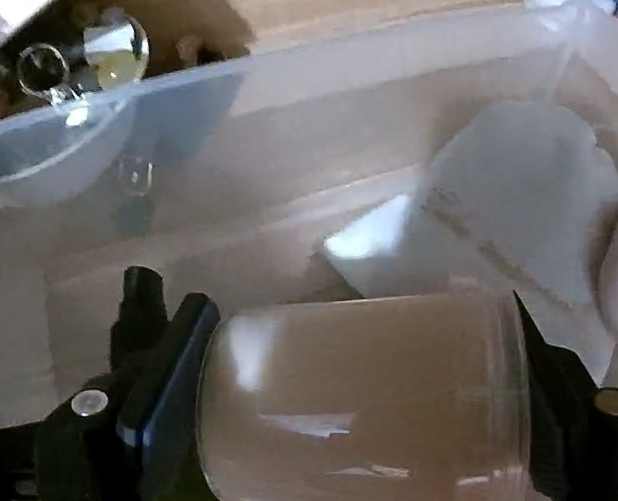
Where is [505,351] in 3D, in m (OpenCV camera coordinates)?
(0.037, 0.020, 0.091)

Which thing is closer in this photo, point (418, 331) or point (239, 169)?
point (418, 331)

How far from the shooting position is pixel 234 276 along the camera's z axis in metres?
0.198

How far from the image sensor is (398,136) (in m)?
0.210

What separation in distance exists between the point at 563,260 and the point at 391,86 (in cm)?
9.1

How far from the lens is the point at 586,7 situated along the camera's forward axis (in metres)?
0.176

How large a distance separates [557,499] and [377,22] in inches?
11.27

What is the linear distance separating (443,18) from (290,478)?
6.23 inches

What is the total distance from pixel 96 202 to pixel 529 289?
15.7cm

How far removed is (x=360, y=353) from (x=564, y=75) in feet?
0.603

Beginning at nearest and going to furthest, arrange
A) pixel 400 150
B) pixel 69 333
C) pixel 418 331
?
pixel 418 331, pixel 69 333, pixel 400 150

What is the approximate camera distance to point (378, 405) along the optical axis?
0.091m

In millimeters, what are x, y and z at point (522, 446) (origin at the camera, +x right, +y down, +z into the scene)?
(37, 36, 81)

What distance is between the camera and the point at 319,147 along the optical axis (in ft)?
0.659

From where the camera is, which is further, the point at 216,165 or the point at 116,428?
the point at 216,165

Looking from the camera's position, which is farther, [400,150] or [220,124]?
[400,150]

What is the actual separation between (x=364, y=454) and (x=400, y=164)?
0.159 meters

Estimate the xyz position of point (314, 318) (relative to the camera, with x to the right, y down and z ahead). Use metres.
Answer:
(0.001, 0.014, 0.105)

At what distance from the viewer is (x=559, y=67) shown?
0.675 ft

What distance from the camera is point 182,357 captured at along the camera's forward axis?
9.7 cm

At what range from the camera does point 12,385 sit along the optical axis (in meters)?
0.139

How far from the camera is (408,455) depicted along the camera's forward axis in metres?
0.086

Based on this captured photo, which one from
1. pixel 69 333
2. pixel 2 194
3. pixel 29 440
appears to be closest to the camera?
pixel 29 440
